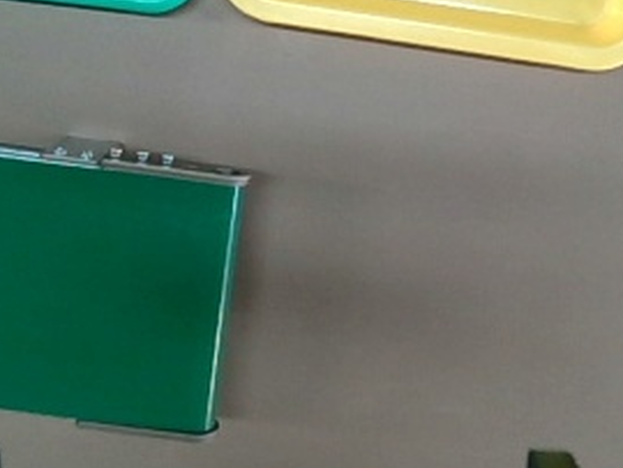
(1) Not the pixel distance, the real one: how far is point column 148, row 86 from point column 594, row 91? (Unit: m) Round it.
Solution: Roughly 0.28 m.
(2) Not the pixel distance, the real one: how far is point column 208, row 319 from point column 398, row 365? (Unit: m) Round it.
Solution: Roughly 0.14 m.
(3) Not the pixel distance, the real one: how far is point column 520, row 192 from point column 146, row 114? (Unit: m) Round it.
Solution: Roughly 0.24 m.
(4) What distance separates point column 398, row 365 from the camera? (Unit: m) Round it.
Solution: Roughly 0.60 m.
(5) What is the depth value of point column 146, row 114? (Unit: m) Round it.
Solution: Roughly 0.55 m.
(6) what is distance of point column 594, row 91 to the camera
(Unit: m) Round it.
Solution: Roughly 0.55 m.
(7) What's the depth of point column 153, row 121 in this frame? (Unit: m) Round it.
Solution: Roughly 0.56 m.
